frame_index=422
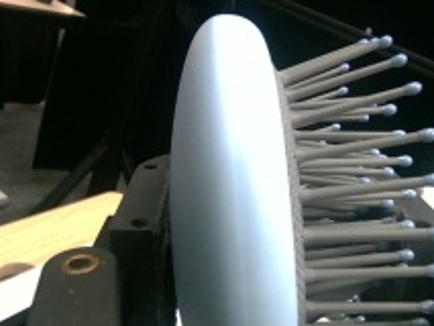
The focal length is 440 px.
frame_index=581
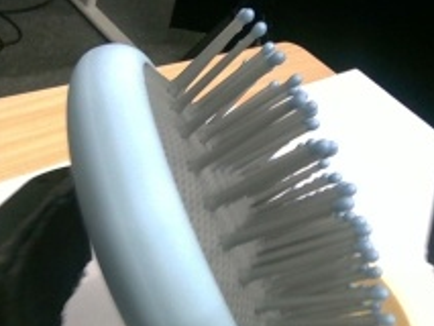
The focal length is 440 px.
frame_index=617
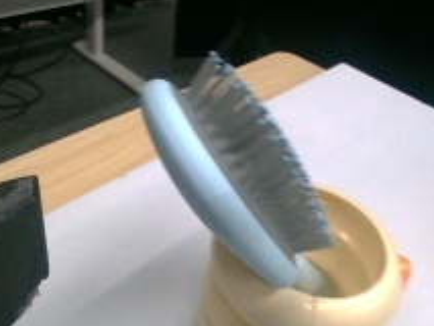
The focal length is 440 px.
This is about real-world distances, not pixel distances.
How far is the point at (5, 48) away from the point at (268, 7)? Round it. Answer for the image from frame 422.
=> 5 ft
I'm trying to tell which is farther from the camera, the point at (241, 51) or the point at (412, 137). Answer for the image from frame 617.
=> The point at (241, 51)
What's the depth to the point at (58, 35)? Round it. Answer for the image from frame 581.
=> 5 ft
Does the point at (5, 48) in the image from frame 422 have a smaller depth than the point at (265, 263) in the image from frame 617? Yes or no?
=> No
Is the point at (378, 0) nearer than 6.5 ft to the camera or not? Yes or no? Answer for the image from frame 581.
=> Yes
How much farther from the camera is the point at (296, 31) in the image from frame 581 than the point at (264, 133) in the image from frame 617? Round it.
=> 5 ft
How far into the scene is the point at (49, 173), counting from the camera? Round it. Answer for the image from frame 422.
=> 6 ft
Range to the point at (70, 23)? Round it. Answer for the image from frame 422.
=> 4 ft
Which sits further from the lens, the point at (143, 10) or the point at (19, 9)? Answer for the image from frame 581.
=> The point at (143, 10)
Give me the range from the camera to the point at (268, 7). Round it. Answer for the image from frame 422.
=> 4 ft
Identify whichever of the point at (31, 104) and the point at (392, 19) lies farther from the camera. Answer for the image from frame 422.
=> The point at (31, 104)
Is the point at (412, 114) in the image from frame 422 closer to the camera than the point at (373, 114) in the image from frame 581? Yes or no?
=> No
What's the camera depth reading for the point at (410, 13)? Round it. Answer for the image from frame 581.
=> 4 ft
